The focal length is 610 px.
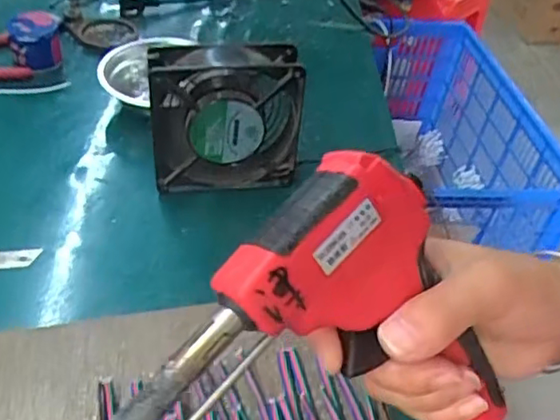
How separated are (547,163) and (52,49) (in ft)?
3.034

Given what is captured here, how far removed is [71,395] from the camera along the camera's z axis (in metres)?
0.341

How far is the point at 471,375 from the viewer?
26.6 cm

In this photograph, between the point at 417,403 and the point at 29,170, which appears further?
the point at 29,170

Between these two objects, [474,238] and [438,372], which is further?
[474,238]

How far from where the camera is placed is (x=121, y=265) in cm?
45.6

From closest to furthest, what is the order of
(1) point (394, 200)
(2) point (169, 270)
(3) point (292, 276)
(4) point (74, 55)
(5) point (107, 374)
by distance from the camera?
(3) point (292, 276) < (1) point (394, 200) < (5) point (107, 374) < (2) point (169, 270) < (4) point (74, 55)

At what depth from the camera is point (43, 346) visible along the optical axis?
366mm

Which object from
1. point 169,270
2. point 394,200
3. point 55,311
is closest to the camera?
point 394,200

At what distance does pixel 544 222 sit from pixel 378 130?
336 mm

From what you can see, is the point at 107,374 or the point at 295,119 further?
the point at 295,119

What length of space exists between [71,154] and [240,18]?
1.059 feet

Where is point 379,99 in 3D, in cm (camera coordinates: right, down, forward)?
(15.5, -17.4, 96.8)

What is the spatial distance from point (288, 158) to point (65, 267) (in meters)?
0.203

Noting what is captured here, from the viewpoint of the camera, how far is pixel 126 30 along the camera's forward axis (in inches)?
28.95

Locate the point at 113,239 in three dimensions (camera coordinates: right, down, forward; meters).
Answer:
(-0.131, 0.024, 0.475)

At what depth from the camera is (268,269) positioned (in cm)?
22.1

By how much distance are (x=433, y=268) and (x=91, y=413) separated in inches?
7.94

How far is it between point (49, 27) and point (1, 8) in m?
0.162

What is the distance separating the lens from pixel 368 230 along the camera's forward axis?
0.798 ft

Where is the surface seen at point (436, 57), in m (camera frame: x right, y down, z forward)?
(0.375, -0.366, 1.488)

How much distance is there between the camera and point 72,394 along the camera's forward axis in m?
0.342

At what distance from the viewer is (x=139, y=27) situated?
2.509 feet
